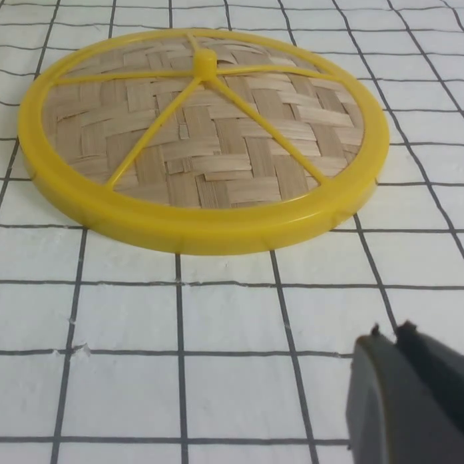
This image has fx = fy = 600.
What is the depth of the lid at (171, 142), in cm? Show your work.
True size ≈ 21.3 cm
Edges: (20, 142), (389, 142)
Size in the image = 389 - 20 = 369 px
Distance from the camera = focal length * true size / size in the image = 600 * 21.3 / 369 = 34.6 cm
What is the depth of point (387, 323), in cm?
27.9
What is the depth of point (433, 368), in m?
0.10
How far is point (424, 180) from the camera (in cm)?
35.1
